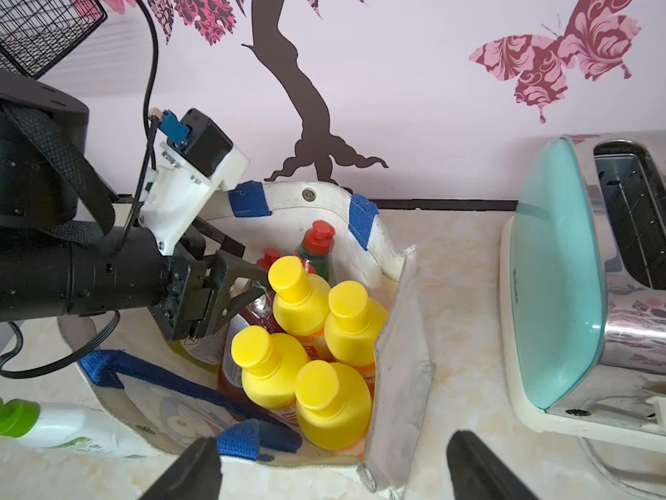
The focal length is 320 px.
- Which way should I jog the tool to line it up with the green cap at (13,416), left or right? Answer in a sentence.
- To grasp the green cap at (13,416), the jaws have to slide left.
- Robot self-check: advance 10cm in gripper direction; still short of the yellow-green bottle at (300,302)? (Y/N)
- Y.
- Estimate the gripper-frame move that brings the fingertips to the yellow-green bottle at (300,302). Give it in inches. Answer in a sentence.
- The TCP reaches the yellow-green bottle at (300,302) after a tool-frame translation of 1.1in left, 1.7in down and 6.0in forward.
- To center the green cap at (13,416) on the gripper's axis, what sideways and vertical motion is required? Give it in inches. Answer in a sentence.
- Aligning the claw with the green cap at (13,416) in gripper coordinates takes 11.9in left and 6.2in down.
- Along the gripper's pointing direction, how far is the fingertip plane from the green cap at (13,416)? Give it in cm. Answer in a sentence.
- In the gripper's forward direction, the gap from the tips to the green cap at (13,416) measures 14.5cm.
